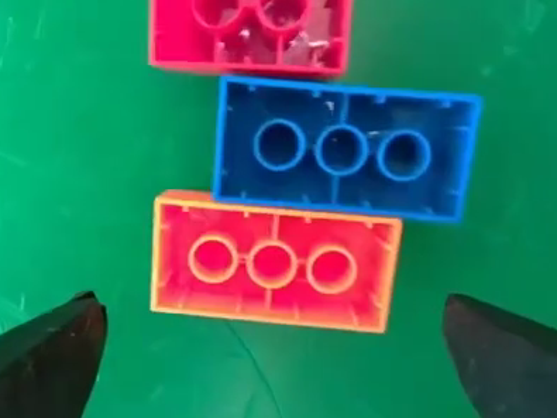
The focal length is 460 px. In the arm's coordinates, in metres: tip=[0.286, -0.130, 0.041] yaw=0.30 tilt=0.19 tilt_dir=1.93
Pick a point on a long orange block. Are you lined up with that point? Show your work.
Long orange block: at (253, 263)
Where the gripper would land: (272, 283)
Error right in the picture ≈ -0.007 m
Error up in the picture ≈ 0.005 m
Picture right, in the arm's axes = (cos(yaw), sin(yaw)) = (cos(0.30), sin(0.30)) = (0.955, 0.296)
Picture up, in the arm's axes = (-sin(yaw), cos(yaw)) = (-0.296, 0.955)
Move = error right × picture right + error up × picture up = -0.007 × (0.955, 0.296) + 0.005 × (-0.296, 0.955) = (-0.008, 0.003) m
Target = tip + move = (0.286, -0.130) + (-0.008, 0.003) = (0.278, -0.127) m
Distance to move = √((-0.008)² + 0.003²) = 0.009 m
Lined up (within 0.02 m)? 0.009 < 0.02, so yes
